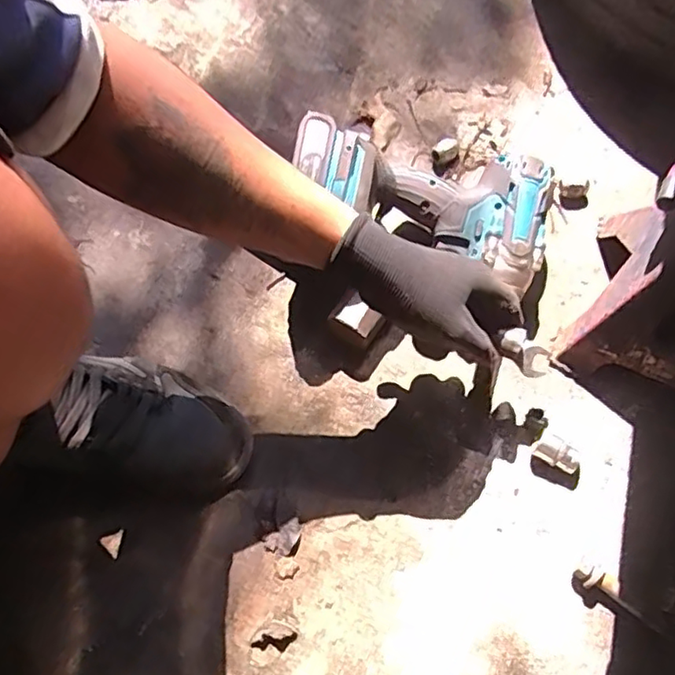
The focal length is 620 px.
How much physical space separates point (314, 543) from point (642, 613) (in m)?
0.270

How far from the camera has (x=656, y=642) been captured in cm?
45.2

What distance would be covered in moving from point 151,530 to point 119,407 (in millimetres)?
111

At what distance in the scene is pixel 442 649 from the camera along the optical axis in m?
0.464

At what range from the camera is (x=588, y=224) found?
2.043ft

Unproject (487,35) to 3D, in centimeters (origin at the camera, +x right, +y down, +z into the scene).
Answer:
(17.4, -34.0, 74.8)

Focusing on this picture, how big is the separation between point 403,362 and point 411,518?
0.147m

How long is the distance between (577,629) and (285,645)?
23.5cm

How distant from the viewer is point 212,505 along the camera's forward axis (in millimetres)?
525

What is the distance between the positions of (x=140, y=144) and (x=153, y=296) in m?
0.257

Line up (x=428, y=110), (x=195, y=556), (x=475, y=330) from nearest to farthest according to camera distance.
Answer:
(x=475, y=330)
(x=195, y=556)
(x=428, y=110)

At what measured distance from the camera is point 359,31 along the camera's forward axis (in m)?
0.764

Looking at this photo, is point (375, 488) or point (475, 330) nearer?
point (475, 330)

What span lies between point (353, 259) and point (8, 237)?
0.262 m

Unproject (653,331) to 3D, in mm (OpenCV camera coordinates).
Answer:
(268, -3, 512)

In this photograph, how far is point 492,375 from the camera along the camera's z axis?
1.807 ft

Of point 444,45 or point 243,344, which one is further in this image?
point 444,45

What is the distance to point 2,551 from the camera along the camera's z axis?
56.6 centimetres

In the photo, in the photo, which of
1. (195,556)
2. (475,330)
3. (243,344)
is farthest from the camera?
(243,344)

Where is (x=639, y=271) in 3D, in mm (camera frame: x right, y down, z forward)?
(249, -52, 504)

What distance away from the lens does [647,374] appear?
527 mm

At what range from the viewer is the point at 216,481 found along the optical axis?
1.670ft
